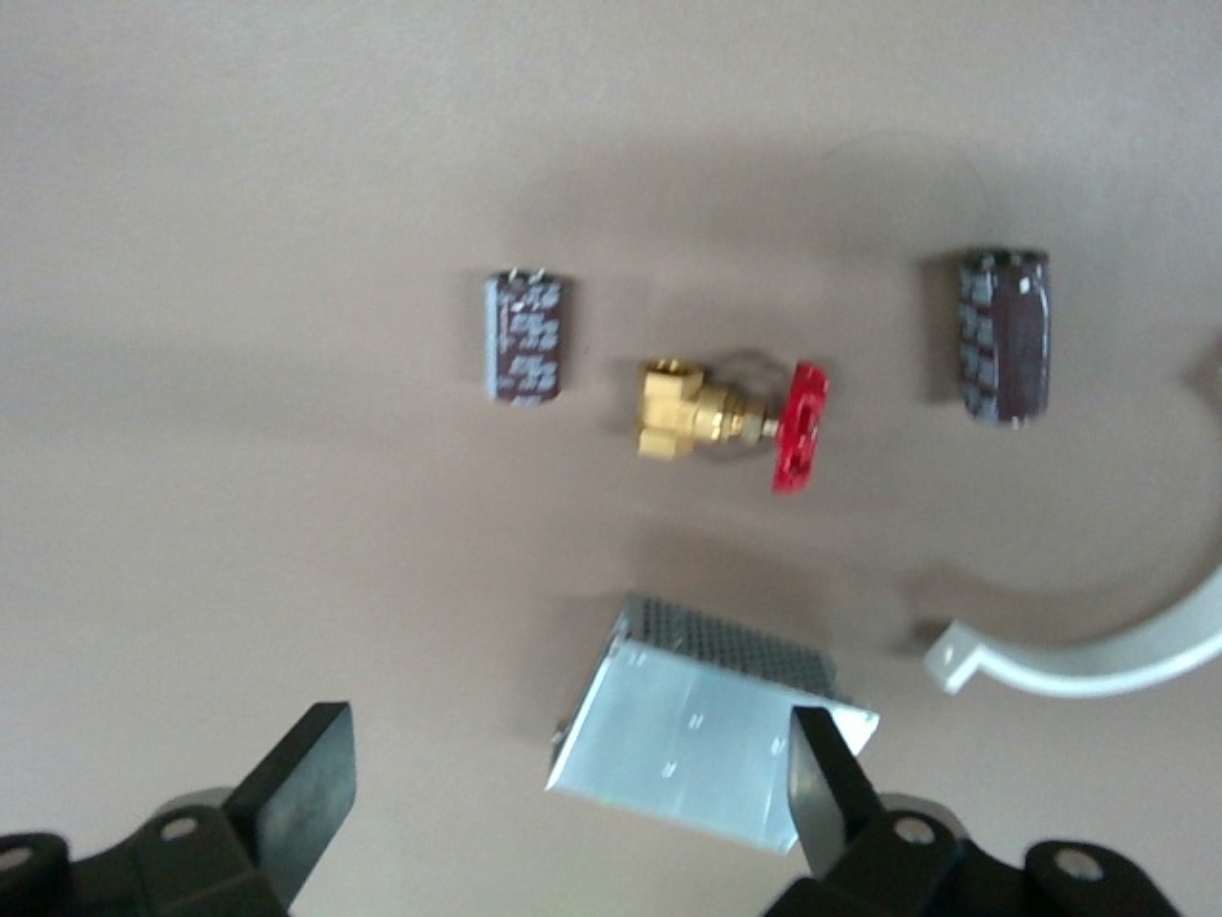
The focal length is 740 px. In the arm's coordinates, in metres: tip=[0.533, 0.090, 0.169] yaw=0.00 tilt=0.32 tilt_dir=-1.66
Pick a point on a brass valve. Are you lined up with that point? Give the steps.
Brass valve: pixel (684, 411)
Spot straight below the gripper: (603, 450)
Offset right in the picture ≈ 0.034 m
Offset up in the picture ≈ 0.027 m
Picture right, in the arm's axes = (cos(yaw), sin(yaw)) = (cos(0.00), sin(0.00)) = (1.000, 0.000)
Picture up, in the arm's axes = (-sin(yaw), cos(yaw)) = (0.000, 1.000)
Move = offset right × picture right + offset up × picture up = 0.034 × (1.000, 0.000) + 0.027 × (0.000, 1.000) = (0.034, 0.027) m
Goal = tip + move = (0.533, 0.090) + (0.034, 0.027) = (0.567, 0.117) m
Distance to move = √(0.034² + 0.027²) = 0.043 m
Lined up (within 0.02 m)? 0.043 ≥ 0.02, so no
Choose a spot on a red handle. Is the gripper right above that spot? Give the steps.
Red handle: pixel (808, 392)
Spot straight below the gripper: (603, 450)
Offset right in the picture ≈ 0.079 m
Offset up in the picture ≈ 0.039 m
Picture right, in the arm's axes = (cos(yaw), sin(yaw)) = (cos(0.00), sin(0.00)) = (1.000, 0.000)
Picture up, in the arm's axes = (-sin(yaw), cos(yaw)) = (0.000, 1.000)
Move = offset right × picture right + offset up × picture up = 0.079 × (1.000, 0.000) + 0.039 × (0.000, 1.000) = (0.079, 0.039) m
Goal = tip + move = (0.533, 0.090) + (0.079, 0.039) = (0.612, 0.129) m
Distance to move = √(0.079² + 0.039²) = 0.088 m
Lined up (within 0.02 m)? 0.088 ≥ 0.02, so no
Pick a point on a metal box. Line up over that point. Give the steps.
Metal box: pixel (676, 736)
Spot straight below the gripper: (603, 450)
Offset right in the picture ≈ 0.032 m
Offset up in the picture ≈ -0.130 m
Picture right, in the arm's axes = (cos(yaw), sin(yaw)) = (cos(0.00), sin(0.00)) = (1.000, 0.000)
Picture up, in the arm's axes = (-sin(yaw), cos(yaw)) = (0.000, 1.000)
Move = offset right × picture right + offset up × picture up = 0.032 × (1.000, 0.000) + (-0.130) × (0.000, 1.000) = (0.032, -0.130) m
Goal = tip + move = (0.533, 0.090) + (0.032, -0.130) = (0.565, -0.040) m
Distance to move = √(0.032² + (-0.130)²) = 0.134 m
Lined up already (within 0.02 m)? 0.134 ≥ 0.02, so no
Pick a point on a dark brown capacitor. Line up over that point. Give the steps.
Dark brown capacitor: pixel (1003, 300)
Spot straight below the gripper: (603, 450)
Offset right in the picture ≈ 0.151 m
Offset up in the picture ≈ 0.069 m
Picture right, in the arm's axes = (cos(yaw), sin(yaw)) = (cos(0.00), sin(0.00)) = (1.000, 0.000)
Picture up, in the arm's axes = (-sin(yaw), cos(yaw)) = (0.000, 1.000)
Move = offset right × picture right + offset up × picture up = 0.151 × (1.000, 0.000) + 0.069 × (0.000, 1.000) = (0.151, 0.069) m
Goal = tip + move = (0.533, 0.090) + (0.151, 0.069) = (0.684, 0.159) m
Distance to move = √(0.151² + 0.069²) = 0.166 m
Lined up already (within 0.02 m)? 0.166 ≥ 0.02, so no
